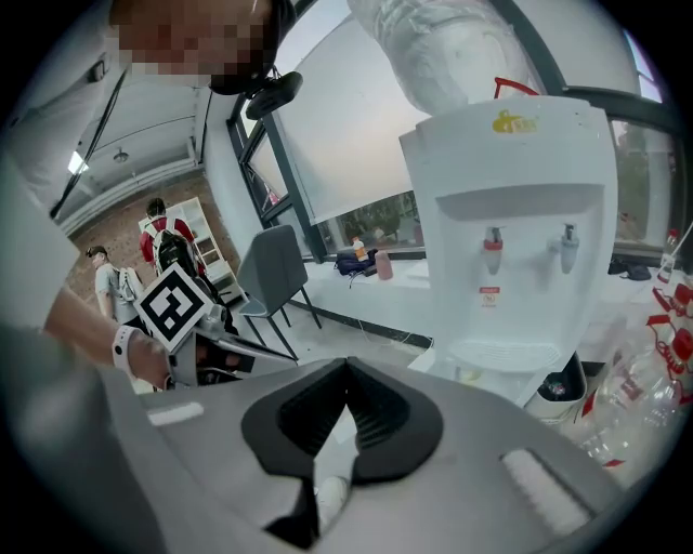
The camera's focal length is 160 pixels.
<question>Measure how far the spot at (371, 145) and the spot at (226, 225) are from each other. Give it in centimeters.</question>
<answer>275.0 cm or so.</answer>
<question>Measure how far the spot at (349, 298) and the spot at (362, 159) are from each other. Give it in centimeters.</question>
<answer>85.6 cm or so.</answer>
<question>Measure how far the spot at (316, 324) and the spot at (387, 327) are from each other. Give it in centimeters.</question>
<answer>60.1 cm or so.</answer>
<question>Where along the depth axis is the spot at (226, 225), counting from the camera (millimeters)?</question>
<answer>I'd estimate 2415 mm.</answer>
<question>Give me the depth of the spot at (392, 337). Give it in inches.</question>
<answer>35.8 in.</answer>
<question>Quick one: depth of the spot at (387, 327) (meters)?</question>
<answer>The depth is 0.892 m.</answer>
